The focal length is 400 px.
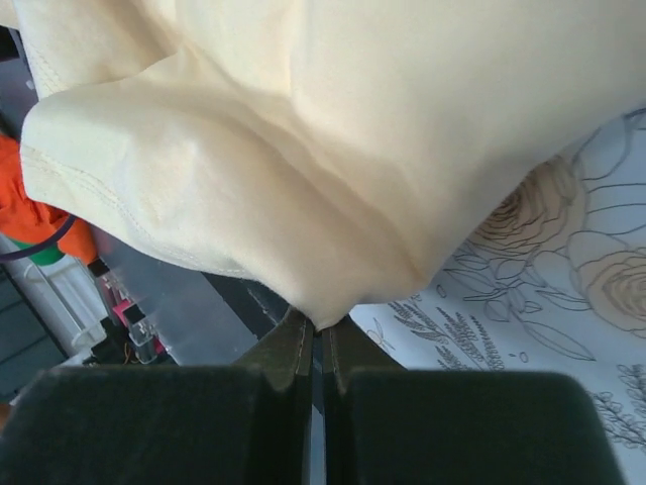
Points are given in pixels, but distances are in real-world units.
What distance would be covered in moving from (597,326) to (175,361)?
2.413 ft

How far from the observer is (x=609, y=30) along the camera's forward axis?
73 mm

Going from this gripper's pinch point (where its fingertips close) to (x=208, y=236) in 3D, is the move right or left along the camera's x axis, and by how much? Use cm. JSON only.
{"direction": "left", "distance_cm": 3.4}

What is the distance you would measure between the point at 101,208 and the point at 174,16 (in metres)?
0.08

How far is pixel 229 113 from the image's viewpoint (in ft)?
0.45

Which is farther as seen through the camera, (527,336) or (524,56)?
(527,336)

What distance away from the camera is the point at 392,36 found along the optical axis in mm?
101

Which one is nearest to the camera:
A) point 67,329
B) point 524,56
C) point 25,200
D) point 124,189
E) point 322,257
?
point 524,56

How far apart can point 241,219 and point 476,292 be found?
8.2 centimetres

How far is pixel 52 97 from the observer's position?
0.476 ft

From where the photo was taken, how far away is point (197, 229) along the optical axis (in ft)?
0.41

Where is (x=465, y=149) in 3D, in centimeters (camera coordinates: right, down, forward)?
(3.6, -2.5, 10.0)

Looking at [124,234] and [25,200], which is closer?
[124,234]

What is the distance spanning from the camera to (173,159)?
128 millimetres

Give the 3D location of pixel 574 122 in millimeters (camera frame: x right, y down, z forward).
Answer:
(54, -27, 85)

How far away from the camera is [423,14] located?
9.3cm

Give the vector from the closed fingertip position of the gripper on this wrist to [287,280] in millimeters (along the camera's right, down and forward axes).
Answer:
(-9, -10, -38)

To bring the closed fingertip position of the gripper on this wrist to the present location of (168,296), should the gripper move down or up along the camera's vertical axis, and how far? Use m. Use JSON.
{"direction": "down", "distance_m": 0.039}

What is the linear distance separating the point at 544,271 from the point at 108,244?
0.59 metres

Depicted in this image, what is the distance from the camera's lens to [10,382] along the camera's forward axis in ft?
5.95

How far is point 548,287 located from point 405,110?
6.5cm

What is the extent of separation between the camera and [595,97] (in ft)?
0.26

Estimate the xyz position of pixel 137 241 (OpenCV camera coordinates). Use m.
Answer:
(-0.068, -0.002, 0.144)

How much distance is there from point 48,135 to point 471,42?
0.14m

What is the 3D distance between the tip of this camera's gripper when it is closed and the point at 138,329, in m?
0.64

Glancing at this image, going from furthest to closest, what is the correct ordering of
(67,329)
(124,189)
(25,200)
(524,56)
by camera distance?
(67,329) > (25,200) > (124,189) > (524,56)
